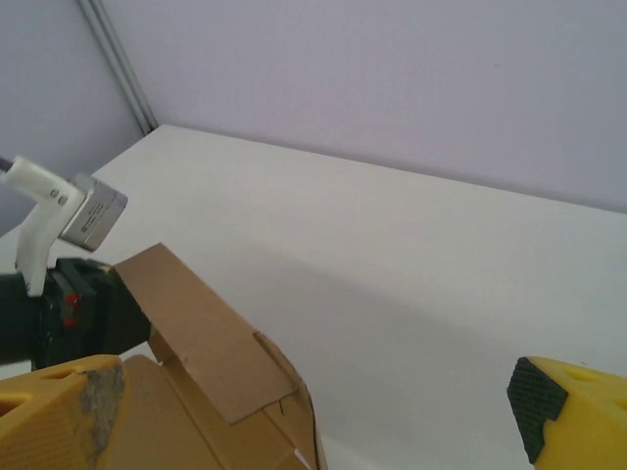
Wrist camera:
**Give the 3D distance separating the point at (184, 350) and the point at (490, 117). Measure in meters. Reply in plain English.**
The distance from the point at (184, 350) to the point at (490, 117) is 0.461 meters.

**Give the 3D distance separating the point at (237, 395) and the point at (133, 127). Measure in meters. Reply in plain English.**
The distance from the point at (237, 395) to the point at (133, 127) is 0.788 meters.

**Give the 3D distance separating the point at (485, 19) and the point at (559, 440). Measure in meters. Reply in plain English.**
The distance from the point at (485, 19) to the point at (559, 440) is 0.464 meters.

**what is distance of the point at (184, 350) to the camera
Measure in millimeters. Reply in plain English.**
Along the camera's viewing axis, the point at (184, 350) is 208 millimeters out.

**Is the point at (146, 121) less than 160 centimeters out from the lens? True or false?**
True.

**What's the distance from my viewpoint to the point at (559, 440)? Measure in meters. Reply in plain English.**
From the viewpoint of this photo, the point at (559, 440) is 0.077 meters away.

